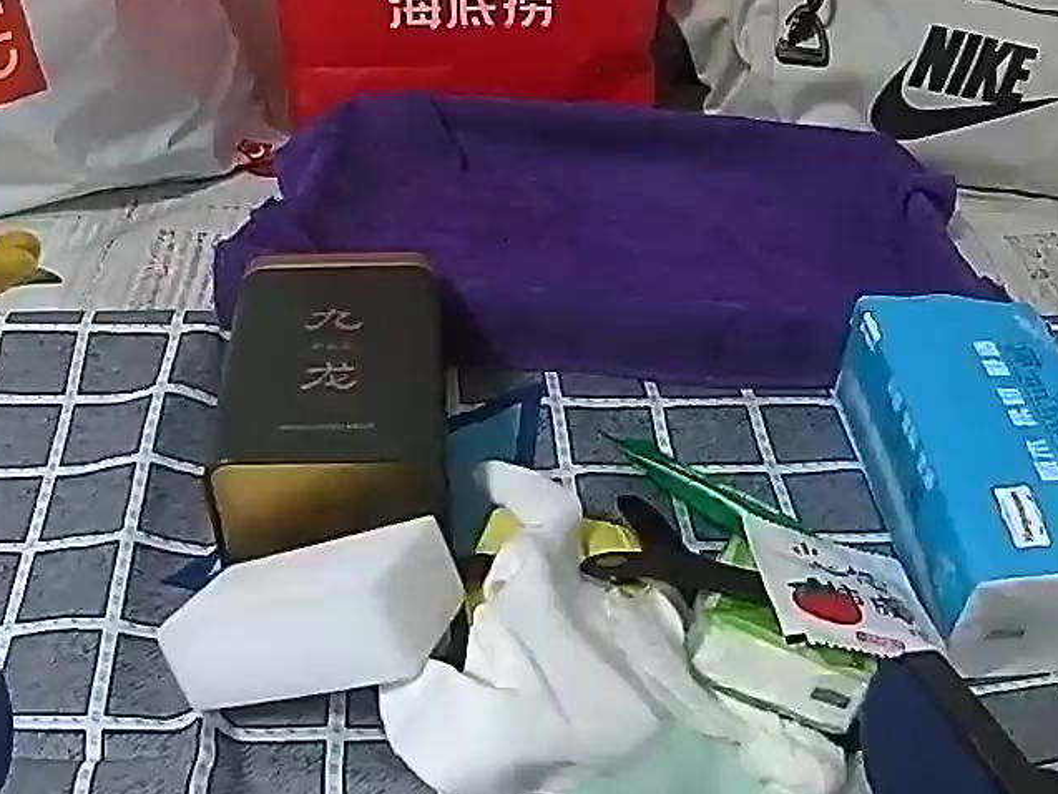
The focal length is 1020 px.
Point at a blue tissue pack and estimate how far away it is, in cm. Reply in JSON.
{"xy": [994, 482], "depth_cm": 31.0}
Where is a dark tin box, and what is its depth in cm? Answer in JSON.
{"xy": [333, 402], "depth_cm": 33.9}
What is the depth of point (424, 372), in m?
0.356
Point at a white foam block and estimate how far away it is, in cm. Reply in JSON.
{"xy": [309, 608], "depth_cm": 27.9}
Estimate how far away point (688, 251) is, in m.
0.517
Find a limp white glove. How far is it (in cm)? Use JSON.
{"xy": [540, 673], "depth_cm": 26.2}
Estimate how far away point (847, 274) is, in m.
0.499
